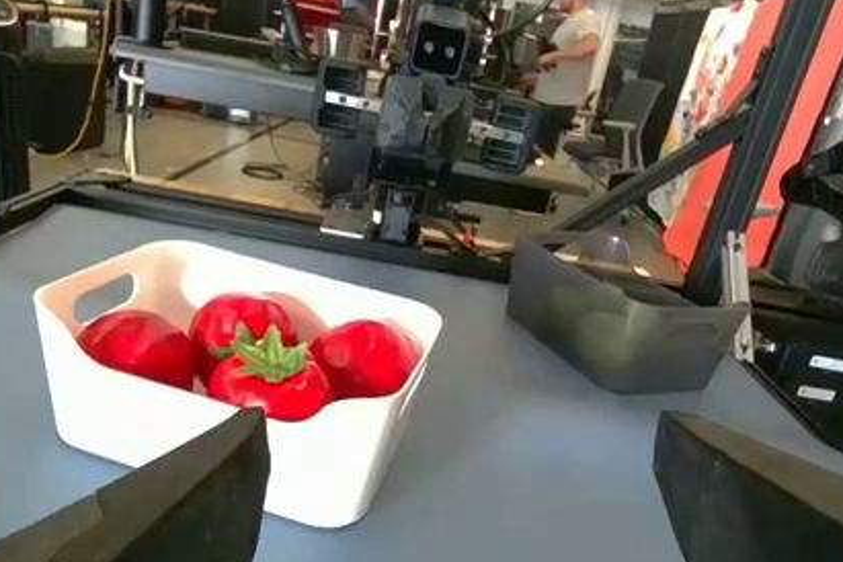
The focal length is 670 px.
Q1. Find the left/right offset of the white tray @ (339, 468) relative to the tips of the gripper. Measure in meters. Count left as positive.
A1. 0.042

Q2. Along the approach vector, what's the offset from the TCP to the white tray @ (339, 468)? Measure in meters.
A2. 0.174

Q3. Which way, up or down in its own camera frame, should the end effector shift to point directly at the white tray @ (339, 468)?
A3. down

